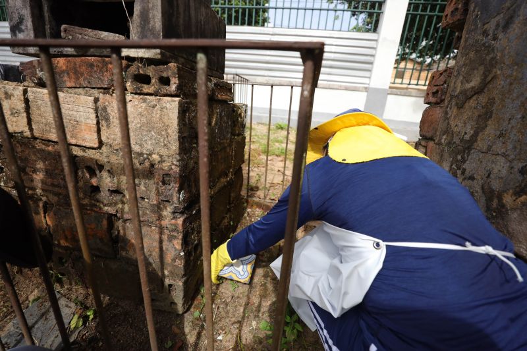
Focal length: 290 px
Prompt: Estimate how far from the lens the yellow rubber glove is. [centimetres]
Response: 104.7 cm.

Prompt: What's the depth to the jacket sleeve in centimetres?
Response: 88.1 cm.

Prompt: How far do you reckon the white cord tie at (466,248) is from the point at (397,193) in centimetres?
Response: 17.7 cm.

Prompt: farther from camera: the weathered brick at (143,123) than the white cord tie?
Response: Yes.

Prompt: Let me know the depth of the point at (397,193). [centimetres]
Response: 69.3 cm.

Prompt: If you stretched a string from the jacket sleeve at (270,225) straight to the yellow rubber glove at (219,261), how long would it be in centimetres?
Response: 29.3 cm.

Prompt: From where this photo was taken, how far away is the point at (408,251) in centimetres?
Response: 64.2 cm.

